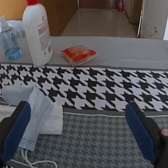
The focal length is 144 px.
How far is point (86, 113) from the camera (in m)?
0.229
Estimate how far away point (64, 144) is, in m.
0.184
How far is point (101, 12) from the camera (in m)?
3.303
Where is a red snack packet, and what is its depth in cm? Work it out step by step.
Pixel: (77, 54)
Opposite edges: (64, 59), (93, 49)
Apparent size = sqrt((93 - 64)^2 + (59 - 49)^2) = 31 px
Actual size ≈ 7.2 cm
Distance = focal length * actual size / apparent size = 144 * 7.2 / 31 = 33.4 cm
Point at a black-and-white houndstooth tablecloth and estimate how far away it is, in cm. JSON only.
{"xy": [124, 85], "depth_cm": 27.4}
